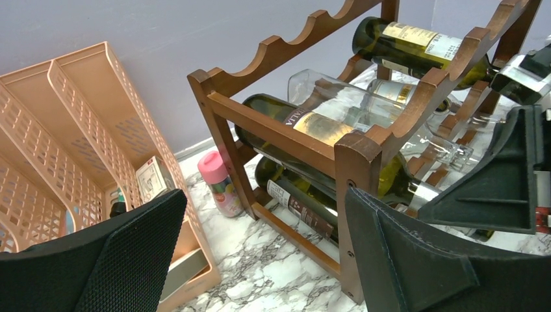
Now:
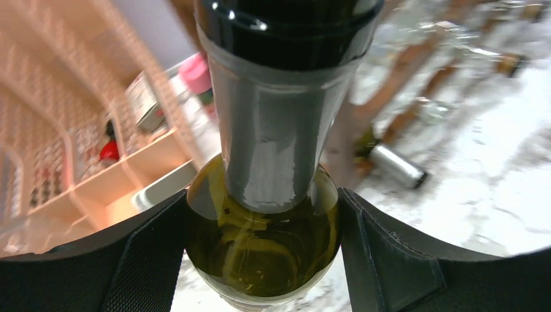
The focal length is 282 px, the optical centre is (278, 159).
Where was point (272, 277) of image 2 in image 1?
moved
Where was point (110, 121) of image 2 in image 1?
[121, 204]
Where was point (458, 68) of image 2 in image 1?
[447, 167]
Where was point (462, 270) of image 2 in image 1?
on the gripper
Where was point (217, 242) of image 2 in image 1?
moved
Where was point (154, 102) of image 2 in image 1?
[164, 186]
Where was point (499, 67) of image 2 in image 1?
hidden
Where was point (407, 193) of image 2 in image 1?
hidden
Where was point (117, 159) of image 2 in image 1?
hidden
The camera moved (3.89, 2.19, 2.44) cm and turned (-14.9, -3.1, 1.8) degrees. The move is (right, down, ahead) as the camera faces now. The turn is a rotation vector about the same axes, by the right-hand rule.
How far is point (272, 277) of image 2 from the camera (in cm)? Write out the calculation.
Match in image 1: it moved, so can't triangulate
Estimated depth ≈ 10.7 cm
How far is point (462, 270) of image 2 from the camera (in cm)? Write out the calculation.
Match in image 1: it moves with the camera, so can't triangulate
Estimated depth ≈ 4.9 cm
